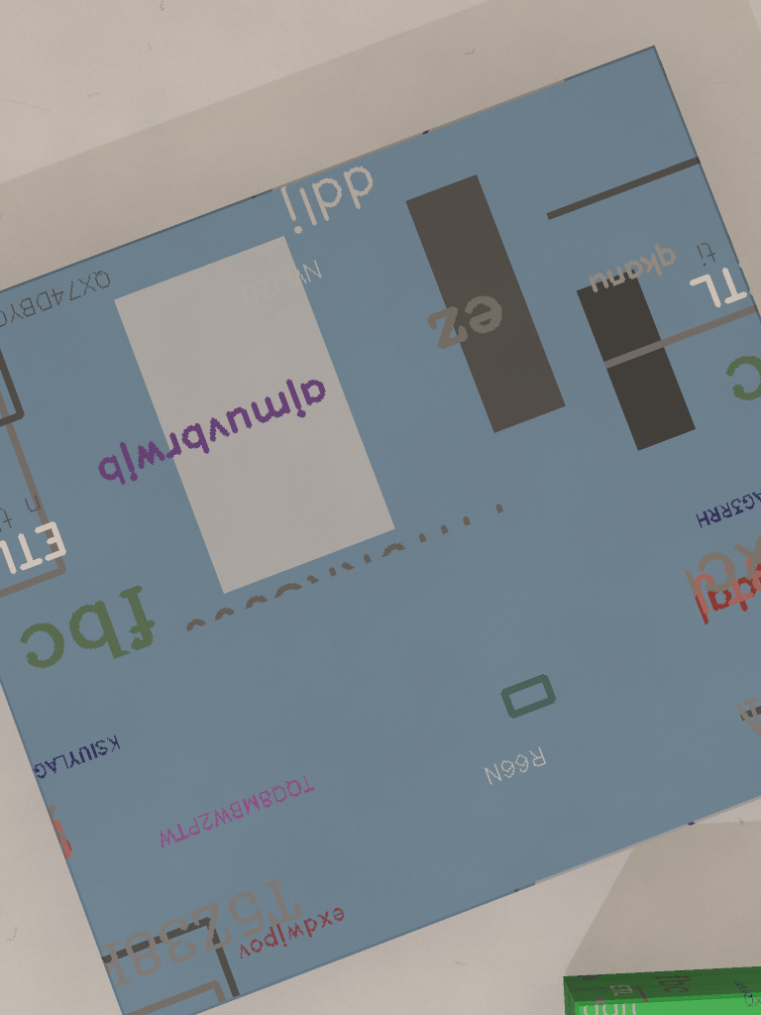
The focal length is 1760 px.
Q1. I'm wondering how far the spot at pixel column 634, row 437 is from the spot at pixel column 65, row 360. I need it in inches. A rough figure will do. Format: JSON
A1. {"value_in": 5}

Q2. What distance separates the spot at pixel column 65, row 360 from the camera? I need it in inches. A rough figure will do. Format: JSON
A2. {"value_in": 16}

Q3. Let me know the depth of the spot at pixel column 693, row 309. I need it in inches. A rough figure will do. Format: JSON
A3. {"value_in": 16}

